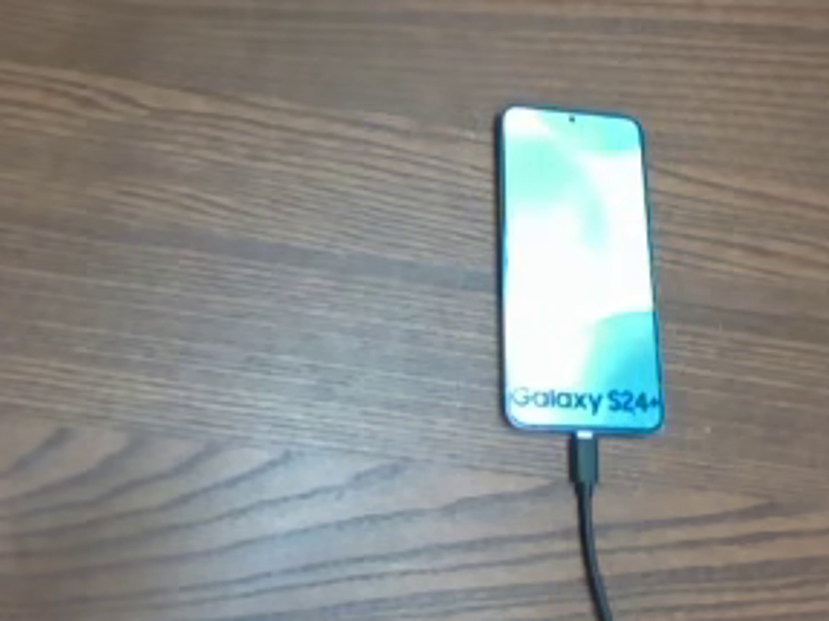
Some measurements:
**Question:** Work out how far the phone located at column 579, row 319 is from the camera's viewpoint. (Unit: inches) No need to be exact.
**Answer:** Approx. 17 inches.

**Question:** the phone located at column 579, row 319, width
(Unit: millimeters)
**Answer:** Approx. 75 millimeters.

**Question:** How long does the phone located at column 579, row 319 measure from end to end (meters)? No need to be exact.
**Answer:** Approx. 0.16 meters.

